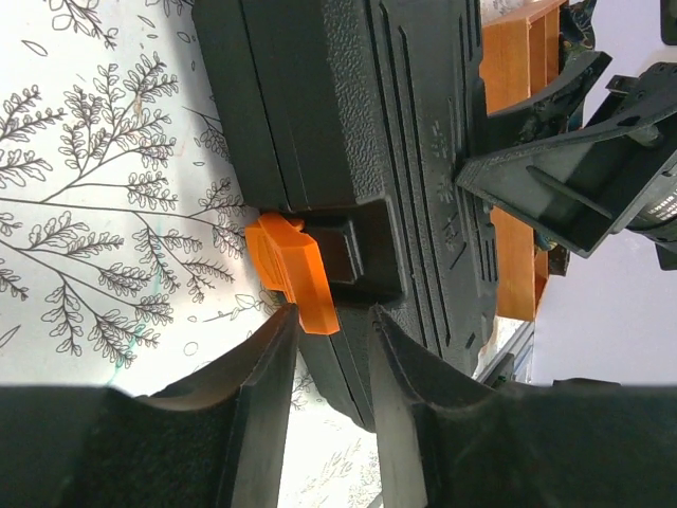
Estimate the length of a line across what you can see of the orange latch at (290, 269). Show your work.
Physical span ≈ 5.1 cm
Edge pixels: (270, 212), (314, 334)
Span in the image = √((314 − 270)² + (334 − 212)²) = 130 px
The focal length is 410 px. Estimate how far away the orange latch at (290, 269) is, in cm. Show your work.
Depth = focal length × physical span ÷ span in the image = 410 × 5.1 ÷ 130 = 16.1 cm
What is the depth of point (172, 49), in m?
0.14
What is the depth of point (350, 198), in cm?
13.8
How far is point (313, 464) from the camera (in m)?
0.23
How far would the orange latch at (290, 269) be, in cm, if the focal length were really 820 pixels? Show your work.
Depth = focal length × physical span ÷ span in the image = 820 × 5.1 ÷ 130 = 32.2 cm
